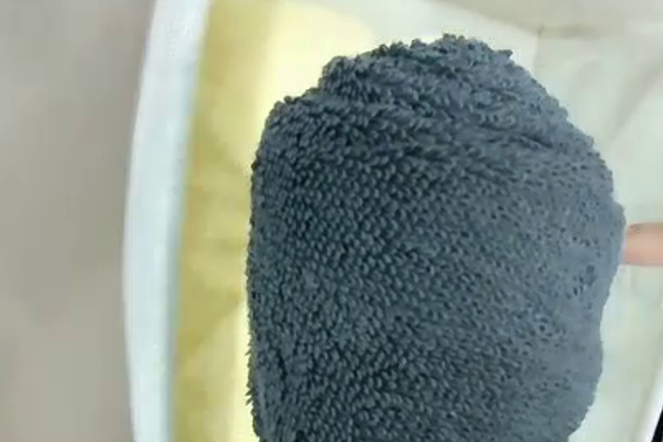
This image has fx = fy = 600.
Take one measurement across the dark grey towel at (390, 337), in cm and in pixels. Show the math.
Real size ≈ 6.3 cm
Opposite edges: (250, 330), (601, 350)
Apparent size = √((601 - 250)² + (350 - 330)²) = 352 px
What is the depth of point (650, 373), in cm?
27.0
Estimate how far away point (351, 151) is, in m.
0.093
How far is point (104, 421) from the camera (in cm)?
29.5
